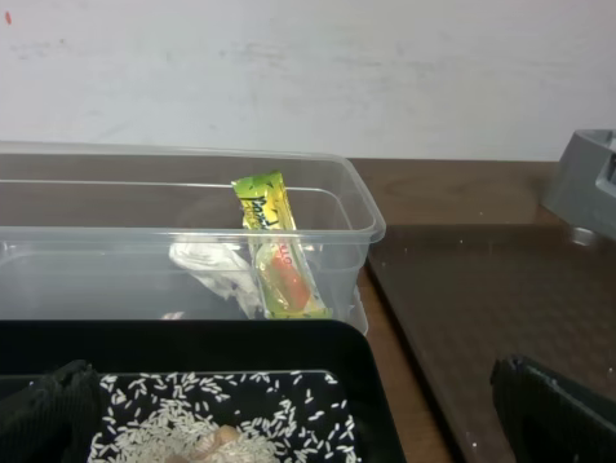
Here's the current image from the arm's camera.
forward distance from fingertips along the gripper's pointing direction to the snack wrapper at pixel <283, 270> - 16.6 cm
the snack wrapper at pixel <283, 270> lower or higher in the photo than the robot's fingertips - higher
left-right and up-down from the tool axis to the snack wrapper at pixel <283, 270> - 0.6 cm to the left; 7.3 cm down
